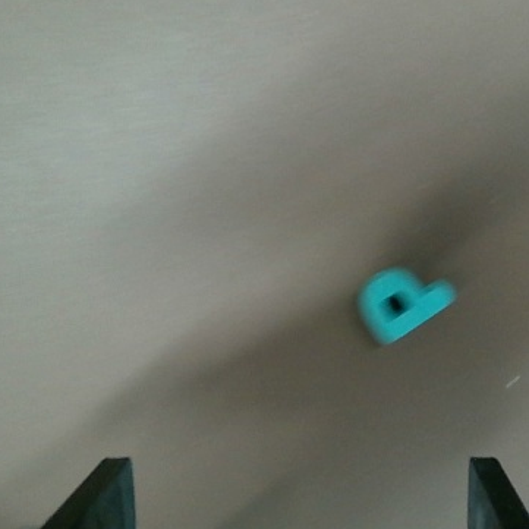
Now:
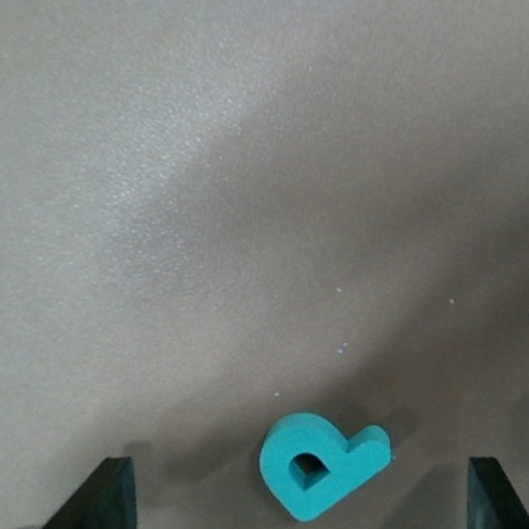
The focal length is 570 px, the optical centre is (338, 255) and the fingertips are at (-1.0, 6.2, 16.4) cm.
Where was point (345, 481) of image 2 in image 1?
[419, 314]
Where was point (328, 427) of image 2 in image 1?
[408, 278]
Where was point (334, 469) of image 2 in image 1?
[413, 307]
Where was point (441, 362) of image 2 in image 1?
[485, 240]
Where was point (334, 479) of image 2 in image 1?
[414, 313]
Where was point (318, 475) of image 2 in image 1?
[401, 310]
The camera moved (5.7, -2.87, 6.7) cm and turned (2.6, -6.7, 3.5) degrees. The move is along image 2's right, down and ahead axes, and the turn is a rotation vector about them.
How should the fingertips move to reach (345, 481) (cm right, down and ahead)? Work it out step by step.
Same point in image 1: (419, 314)
Lens distortion: small
Corrected for the turn = (419, 314) rotated by (-2.6, 6.7, -3.5) degrees = (494, 335)
Disparity in x = 494 - 345 = 149 px
Pixels from centre = 494 - 338 = 156 px
Depth = (focal length · move right - pixels from centre · move ahead) / disparity = (570 · 5.7 - 156 · 6.7) / 149 = (3249 - 1045.2) / 149 = 2203.8 / 149 = 14.8 cm
Right of the camera = (x - centre x) · depth / focal length = (345 - 338) · 14.8 / 570 = 0.2 cm
Down from the camera = (y - centre y) · depth / focal length = (481 - 255) · 14.8 / 570 = 5.9 cm
From the fingertips = (right, down, depth) - fingertips = (0.2, 5.9, 14.8) - (-1.0, 6.2, 16.4) = (1.2, -0.3, -1.6) cm
Would the fingertips close on that exact spot? yes
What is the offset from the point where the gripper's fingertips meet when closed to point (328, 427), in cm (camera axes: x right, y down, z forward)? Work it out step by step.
Same point in image 1: (408, 278)
Lens distortion: small
Corrected for the turn = (408, 278) rotated by (-2.6, 6.7, -3.5) degrees = (479, 298)
Disparity in x = 479 - 328 = 151 px
Pixels from centre = 479 - 338 = 141 px
Depth = (focal length · move right - pixels from centre · move ahead) / disparity = (570 · 5.7 - 141 · 6.7) / 151 = (3249 - 944.7) / 151 = 2304.3 / 151 = 15.3 cm
Right of the camera = (x - centre x) · depth / focal length = (328 - 338) · 15.3 / 570 = -0.3 cm
Down from the camera = (y - centre y) · depth / focal length = (427 - 255) · 15.3 / 570 = 4.6 cm
From the fingertips = (right, down, depth) - fingertips = (-0.3, 4.6, 15.3) - (-1.0, 6.2, 16.4) = (0.7, -1.6, -1.1) cm
Would the fingertips close on that exact spot? maybe
